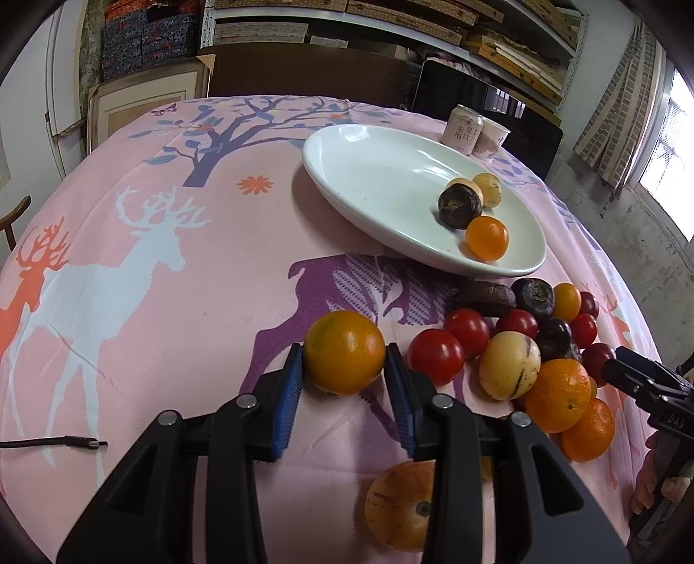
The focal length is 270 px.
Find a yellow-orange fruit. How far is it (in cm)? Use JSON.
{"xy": [345, 352], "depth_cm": 10.3}
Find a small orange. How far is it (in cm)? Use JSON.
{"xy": [487, 237], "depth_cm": 18.4}
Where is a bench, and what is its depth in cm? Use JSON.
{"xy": [174, 304], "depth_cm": 13.3}
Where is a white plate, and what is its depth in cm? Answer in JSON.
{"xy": [391, 182], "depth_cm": 25.5}
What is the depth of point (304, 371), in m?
0.126
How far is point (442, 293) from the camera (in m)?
0.180
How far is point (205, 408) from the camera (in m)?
0.104
